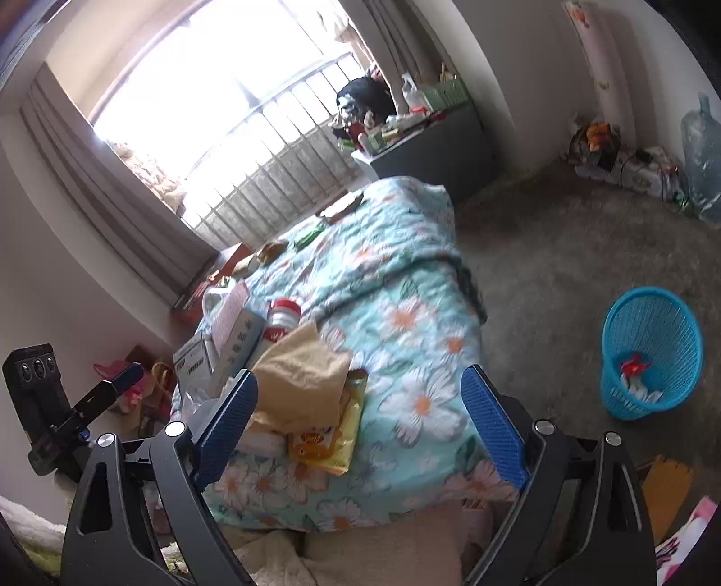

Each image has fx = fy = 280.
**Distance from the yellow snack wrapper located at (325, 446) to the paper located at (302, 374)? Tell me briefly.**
The distance is about 2.8 inches.

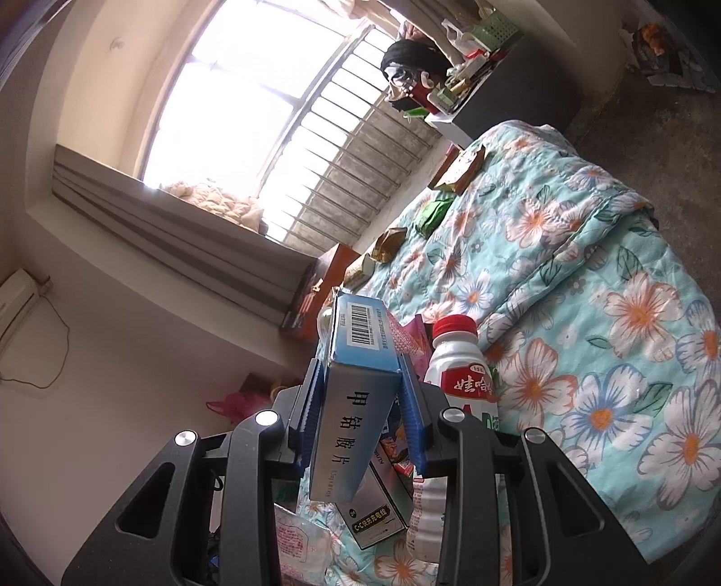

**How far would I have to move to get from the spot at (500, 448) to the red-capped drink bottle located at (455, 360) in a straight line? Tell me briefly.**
They're about 5.4 inches apart.

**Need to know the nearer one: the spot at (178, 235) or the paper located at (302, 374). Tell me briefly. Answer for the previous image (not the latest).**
The paper located at (302, 374), it seems.

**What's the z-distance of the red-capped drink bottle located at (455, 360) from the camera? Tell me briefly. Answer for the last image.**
7.9 inches or so.

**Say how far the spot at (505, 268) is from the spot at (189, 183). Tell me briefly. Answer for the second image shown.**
About 92.6 inches, straight-line.

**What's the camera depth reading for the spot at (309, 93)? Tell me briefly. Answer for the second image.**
71.6 inches, roughly.

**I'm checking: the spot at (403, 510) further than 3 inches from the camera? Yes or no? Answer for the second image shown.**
yes

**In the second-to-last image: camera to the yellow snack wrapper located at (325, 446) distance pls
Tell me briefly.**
Somewhere near 8.9 inches.

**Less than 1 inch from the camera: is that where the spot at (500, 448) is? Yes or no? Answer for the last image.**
no

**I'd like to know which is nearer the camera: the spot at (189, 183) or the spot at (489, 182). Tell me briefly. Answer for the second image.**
Closer: the spot at (489, 182)

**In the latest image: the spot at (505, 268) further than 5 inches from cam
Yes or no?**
yes

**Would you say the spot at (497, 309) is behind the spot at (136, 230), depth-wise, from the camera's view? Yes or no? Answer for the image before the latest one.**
no

